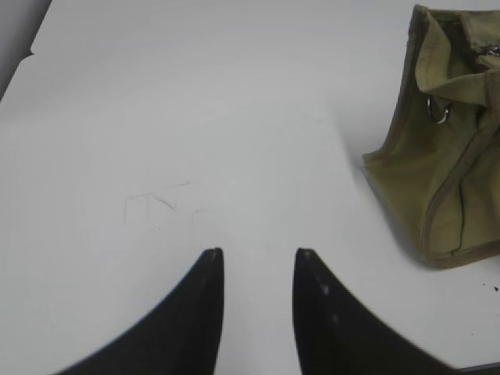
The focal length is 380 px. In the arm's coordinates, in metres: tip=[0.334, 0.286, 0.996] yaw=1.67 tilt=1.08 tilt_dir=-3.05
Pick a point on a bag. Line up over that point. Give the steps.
Bag: at (437, 172)
Where the gripper would land: below the picture
Offset right in the picture ~ 0.150 m
Offset up in the picture ~ 0.157 m
Picture right, in the arm's axes = (cos(yaw), sin(yaw)) = (cos(1.67), sin(1.67)) = (-0.099, 0.995)
Picture up, in the arm's axes = (-sin(yaw), cos(yaw)) = (-0.995, -0.099)
Move = offset right * picture right + offset up * picture up = 0.150 * (-0.099, 0.995) + 0.157 * (-0.995, -0.099) = (-0.171, 0.134) m
New position = tip + move = (0.334, 0.286) + (-0.171, 0.134) = (0.163, 0.420) m
Distance to move = sqrt((-0.171)**2 + 0.134**2) = 0.217 m
Lined up before moving (within 0.02 m)? 0.217 >= 0.02, so no
